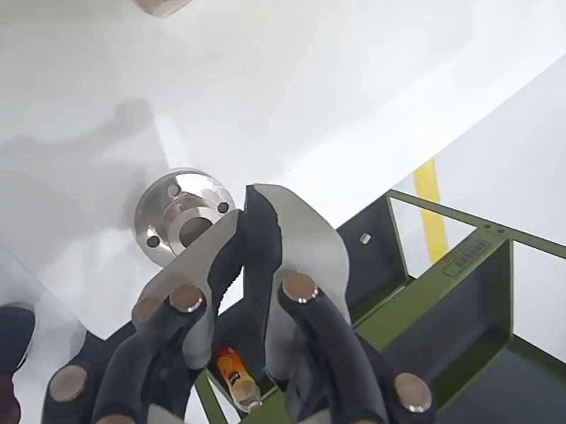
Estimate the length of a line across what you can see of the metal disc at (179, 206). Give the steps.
Physical size ≈ 5.3 cm
Edge pixels: (137, 242), (215, 178)
Apparent size = √((215 - 137)² + (242 - 178)²) = 101 px
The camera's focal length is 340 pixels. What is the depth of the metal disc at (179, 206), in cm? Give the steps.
Depth = focal length × physical size / apparent size = 340 × 5.3 / 101 = 17.8 cm
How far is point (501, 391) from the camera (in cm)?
71.1
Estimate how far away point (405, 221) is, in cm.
119.6
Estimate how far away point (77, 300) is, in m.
0.187
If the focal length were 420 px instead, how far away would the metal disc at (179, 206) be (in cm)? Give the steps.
Depth = focal length × physical size / apparent size = 420 × 5.3 / 101 = 22.0 cm
